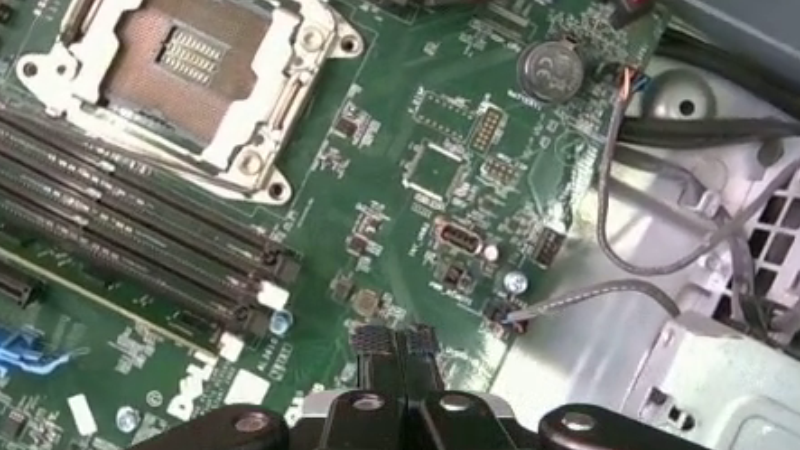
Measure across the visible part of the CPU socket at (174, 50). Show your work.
True size ≈ 8.5 cm
Opposite edges: (73, 0), (299, 113)
Size in pixels = √((299 - 73)² + (113 - 0)²) = 253 px
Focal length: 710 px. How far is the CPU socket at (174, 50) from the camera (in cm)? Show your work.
Distance = focal length × true size / size in pixels = 710 × 8.5 / 253 = 23.9 cm
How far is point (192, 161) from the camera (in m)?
0.24
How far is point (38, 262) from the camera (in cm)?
22.4
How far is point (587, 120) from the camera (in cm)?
24.9
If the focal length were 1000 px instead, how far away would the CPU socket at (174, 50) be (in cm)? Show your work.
Distance = focal length × true size / size in pixels = 1000 × 8.5 / 253 = 33.6 cm
